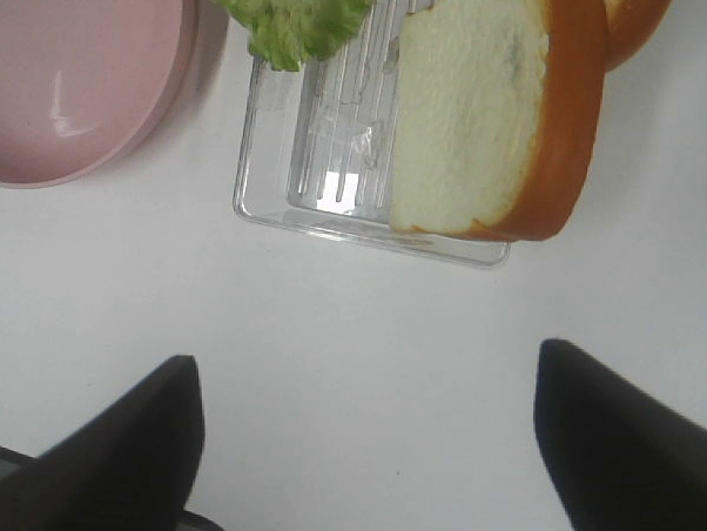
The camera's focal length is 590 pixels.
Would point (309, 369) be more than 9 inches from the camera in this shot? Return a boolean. True
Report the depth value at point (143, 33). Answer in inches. Point (143, 33) sits about 13.0 inches away.
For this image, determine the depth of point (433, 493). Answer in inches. It's roughly 12.8 inches from the lens.
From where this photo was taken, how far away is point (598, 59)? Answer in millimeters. Depth: 175 millimeters.
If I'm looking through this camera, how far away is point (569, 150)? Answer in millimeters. Roughly 175 millimeters from the viewpoint.
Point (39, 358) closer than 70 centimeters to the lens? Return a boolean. True
